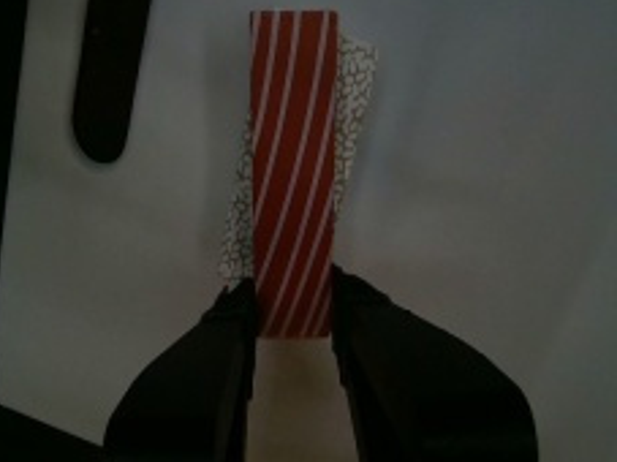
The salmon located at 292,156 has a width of 24 mm.
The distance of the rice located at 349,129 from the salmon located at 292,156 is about 26 mm.
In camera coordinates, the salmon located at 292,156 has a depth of 129 mm.
